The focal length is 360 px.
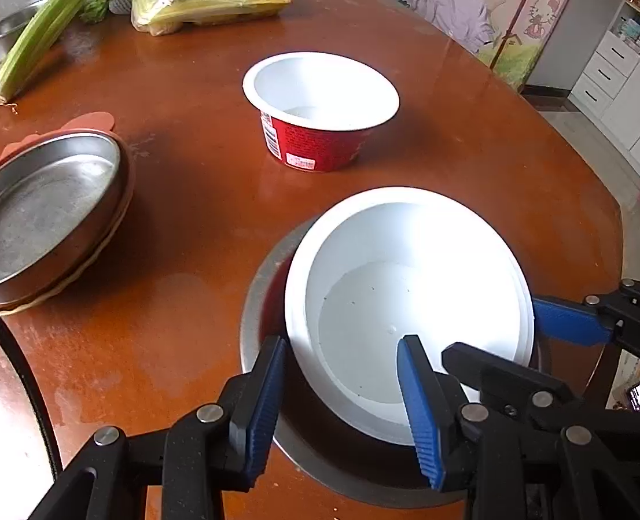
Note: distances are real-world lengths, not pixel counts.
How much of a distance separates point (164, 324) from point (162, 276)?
3.0cm

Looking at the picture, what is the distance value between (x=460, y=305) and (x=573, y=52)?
114.70 inches

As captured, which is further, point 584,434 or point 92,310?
point 92,310

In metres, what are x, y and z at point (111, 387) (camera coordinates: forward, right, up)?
(0.153, -0.109, -0.066)

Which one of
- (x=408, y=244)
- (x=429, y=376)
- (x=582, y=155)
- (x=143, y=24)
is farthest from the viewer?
(x=582, y=155)

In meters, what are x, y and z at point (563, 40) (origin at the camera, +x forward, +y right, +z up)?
(1.683, 1.675, 1.546)

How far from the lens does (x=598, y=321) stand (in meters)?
0.116

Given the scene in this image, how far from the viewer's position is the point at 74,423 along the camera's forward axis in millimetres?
138

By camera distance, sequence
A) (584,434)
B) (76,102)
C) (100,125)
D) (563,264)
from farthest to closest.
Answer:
(76,102)
(563,264)
(100,125)
(584,434)

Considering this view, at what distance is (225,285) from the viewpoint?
0.194m

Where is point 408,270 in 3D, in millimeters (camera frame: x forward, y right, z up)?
(180, 46, -6)

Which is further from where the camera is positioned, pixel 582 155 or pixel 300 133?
pixel 582 155

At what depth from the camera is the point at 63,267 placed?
14.2 centimetres

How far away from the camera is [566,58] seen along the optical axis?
1851 mm

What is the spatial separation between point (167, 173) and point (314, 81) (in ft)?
0.450

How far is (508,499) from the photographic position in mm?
48

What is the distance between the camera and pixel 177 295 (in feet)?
0.612

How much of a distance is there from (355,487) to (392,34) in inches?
21.18

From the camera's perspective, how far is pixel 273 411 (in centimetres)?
9.2

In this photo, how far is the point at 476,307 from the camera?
0.156m

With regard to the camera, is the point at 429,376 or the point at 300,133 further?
the point at 300,133

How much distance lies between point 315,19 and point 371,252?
0.434 metres

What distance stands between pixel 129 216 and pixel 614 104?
3.227 m
